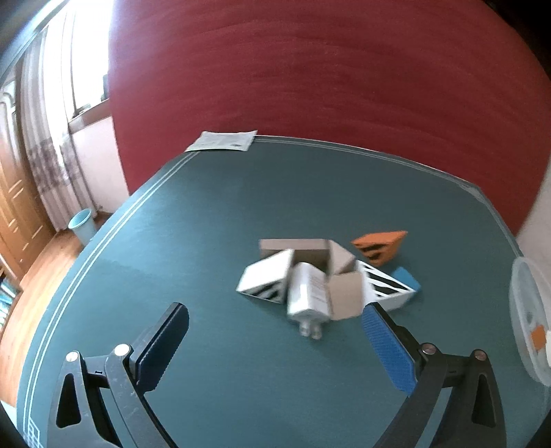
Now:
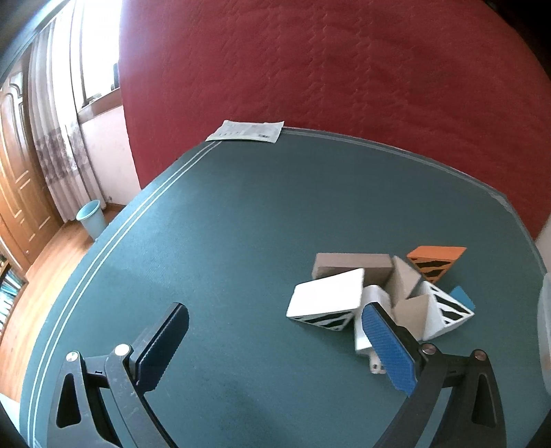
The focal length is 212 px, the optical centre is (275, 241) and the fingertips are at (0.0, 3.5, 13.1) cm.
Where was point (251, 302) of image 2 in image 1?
[211, 281]
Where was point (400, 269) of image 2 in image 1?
[334, 250]
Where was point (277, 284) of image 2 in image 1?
[236, 267]
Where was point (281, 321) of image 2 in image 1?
[232, 295]
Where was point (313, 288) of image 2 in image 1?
[257, 267]
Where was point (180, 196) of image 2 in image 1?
[162, 200]
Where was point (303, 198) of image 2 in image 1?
[265, 198]
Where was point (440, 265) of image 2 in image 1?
[380, 248]
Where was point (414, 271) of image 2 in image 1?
[347, 252]
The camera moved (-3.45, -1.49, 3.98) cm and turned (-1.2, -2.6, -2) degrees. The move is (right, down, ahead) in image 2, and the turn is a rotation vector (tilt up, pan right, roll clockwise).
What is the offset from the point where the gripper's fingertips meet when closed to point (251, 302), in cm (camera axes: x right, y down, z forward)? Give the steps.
In image 1: (211, 281)
Lens distortion: small
With the camera's turn undone = (211, 281) rotated by (1.2, 2.6, 2) degrees = (220, 274)
Shift in x = 220 − 251 = -31 px
Pixels from centre = 220 − 275 = -55 px
Depth = (focal length × move right − pixels from centre × move ahead) ÷ shift = (212 × (-3.45) − (-55) × 3.98) ÷ (-31) = (-731.4 − (-218.9)) ÷ (-31) = -512.5 ÷ (-31) = 16.5 cm
Right of the camera ≈ -2.0 cm
Down from the camera ≈ 4.9 cm
Offset = (right, down, depth) − fingertips = (-2.0, 4.9, 16.5) − (0.0, 3.5, 13.1) = (-2.0, 1.4, 3.4) cm
Between the fingers? no
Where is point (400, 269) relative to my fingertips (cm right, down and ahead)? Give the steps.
In image 1: (334, 250)
Lens distortion: too large to triangulate
Depth by eye ≈ 13.8 cm
Right of the camera ≈ 9.3 cm
Down from the camera ≈ 2.1 cm
Offset = (right, down, depth) − fingertips = (9.3, 2.1, 13.8) − (0.0, 3.5, 13.1) = (9.3, -1.4, 0.7) cm
Between the fingers? no
